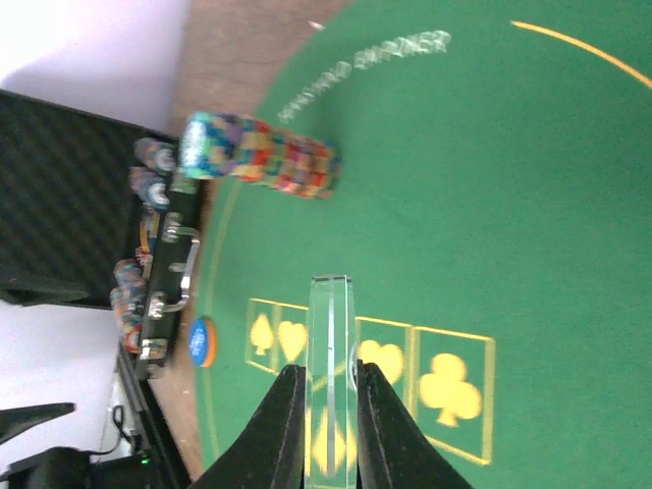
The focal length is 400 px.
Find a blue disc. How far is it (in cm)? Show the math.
Position in the image: (198, 340)
Opposite edges: (198, 319), (198, 366)
Span in pixels = 366 - 319 = 47 px
Physical span ≈ 4.9 cm
Depth = focal length * physical span / span in pixels = 400 * 4.9 / 47 = 41.7 cm
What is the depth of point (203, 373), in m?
0.422
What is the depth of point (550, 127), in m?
0.164
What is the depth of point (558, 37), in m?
0.165
